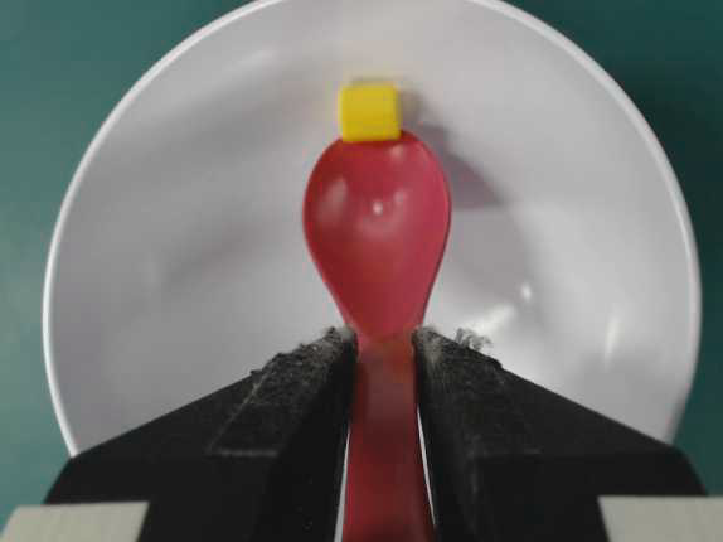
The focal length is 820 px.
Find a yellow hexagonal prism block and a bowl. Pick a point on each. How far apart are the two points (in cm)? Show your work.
Yellow hexagonal prism block: pixel (369, 111), depth ≈ 20.0 cm
Bowl: pixel (151, 252), depth ≈ 21.8 cm
Difference across the image ≈ 6.7 cm
Depth difference = 21.8 − 20.0 = 1.8 cm
Distance = √(difference across the image² + depth difference²) = √(6.7² + 1.8²) = 6.9 cm
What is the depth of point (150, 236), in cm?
21.6
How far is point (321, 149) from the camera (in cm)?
23.0
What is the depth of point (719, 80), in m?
0.237
